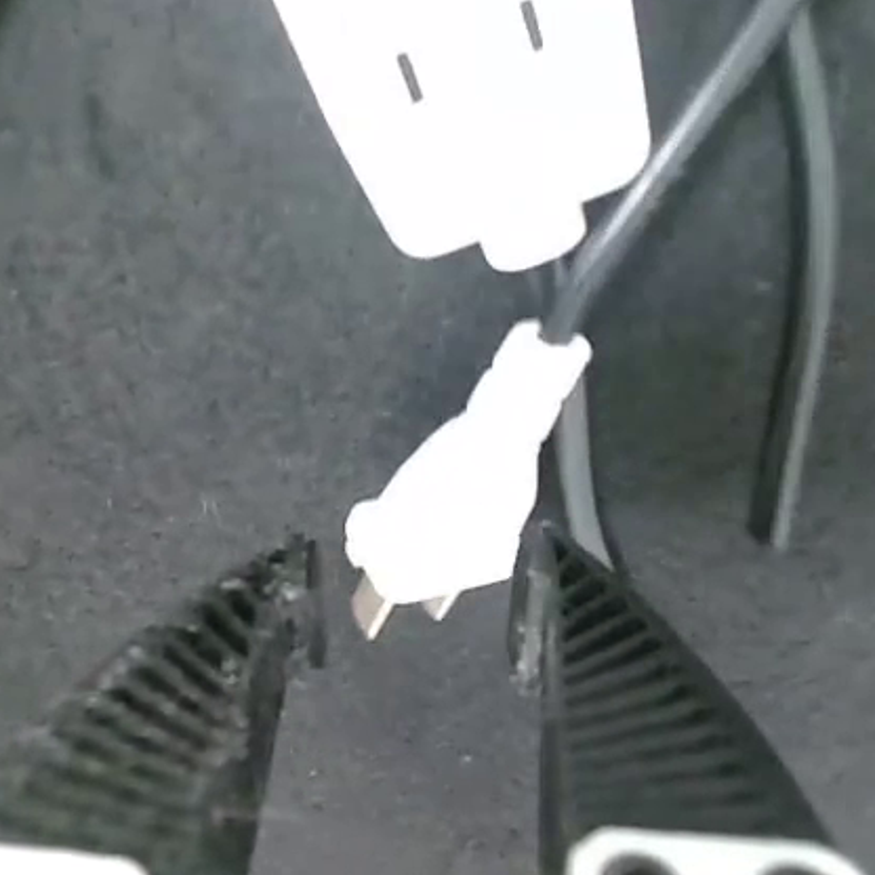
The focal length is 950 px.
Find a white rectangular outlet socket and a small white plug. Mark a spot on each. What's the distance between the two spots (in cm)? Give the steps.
White rectangular outlet socket: at (476, 70), depth: about 9.4 cm
Small white plug: at (438, 535), depth: about 12.2 cm
Offset across the image: about 4.9 cm
Depth offset = 12.2 - 9.4 = 2.8 cm
Straight-line distance = sqrt(offset across the image^2 + depth offset^2) = sqrt(4.9^2 + 2.8^2) = 5.6 cm
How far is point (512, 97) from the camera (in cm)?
9.6
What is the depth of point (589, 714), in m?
0.10
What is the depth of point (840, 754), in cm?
16.9
